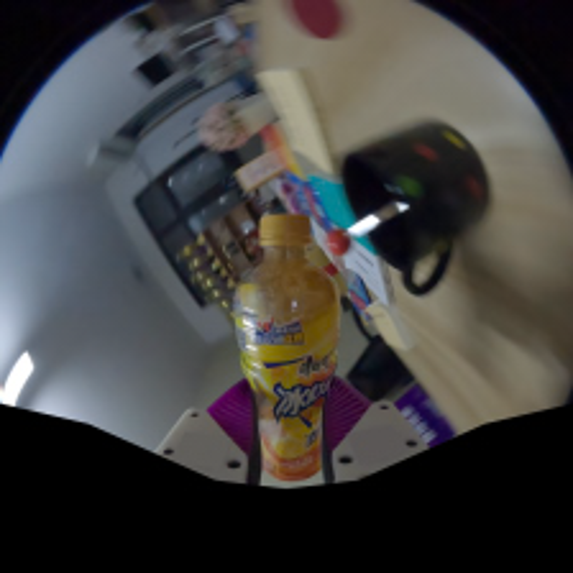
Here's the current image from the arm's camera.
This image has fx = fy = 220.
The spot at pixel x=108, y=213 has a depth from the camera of 2756 mm.
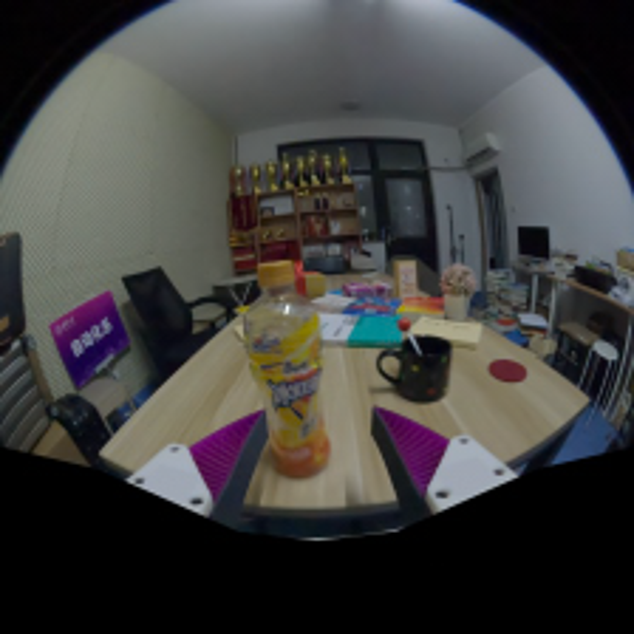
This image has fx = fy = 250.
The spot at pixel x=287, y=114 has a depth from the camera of 2704 mm.
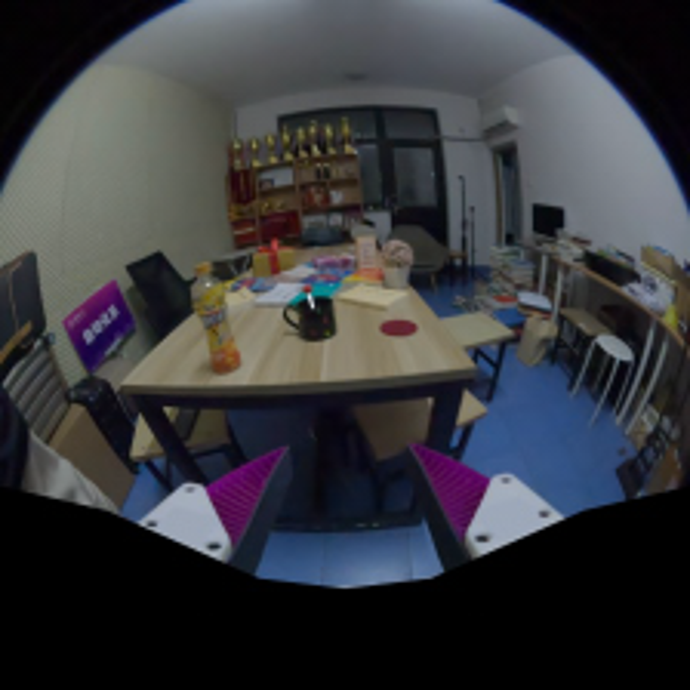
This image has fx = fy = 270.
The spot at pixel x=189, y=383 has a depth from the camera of 494 mm.
